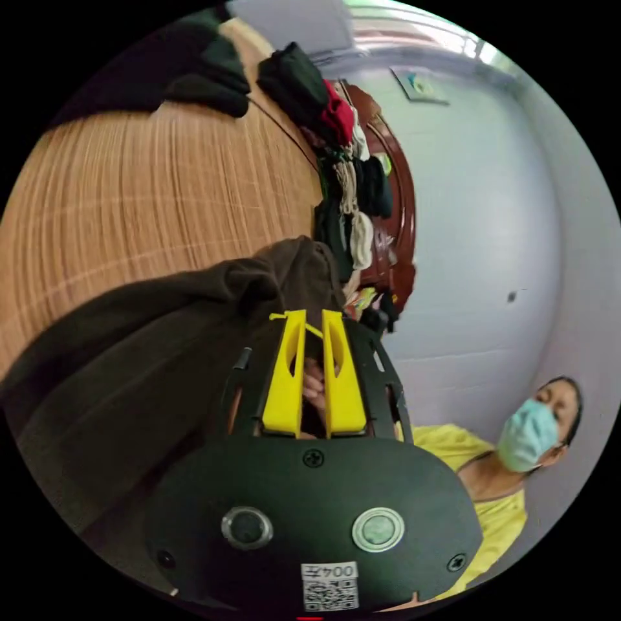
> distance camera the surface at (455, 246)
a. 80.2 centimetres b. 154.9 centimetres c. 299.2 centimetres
b. 154.9 centimetres
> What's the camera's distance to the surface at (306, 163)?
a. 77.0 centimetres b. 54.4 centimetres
a. 77.0 centimetres
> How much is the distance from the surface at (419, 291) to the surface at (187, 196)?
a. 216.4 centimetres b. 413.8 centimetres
a. 216.4 centimetres
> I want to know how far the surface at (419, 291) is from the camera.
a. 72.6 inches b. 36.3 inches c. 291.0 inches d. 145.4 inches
a. 72.6 inches
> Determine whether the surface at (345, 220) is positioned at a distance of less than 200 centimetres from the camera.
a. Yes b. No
a. Yes
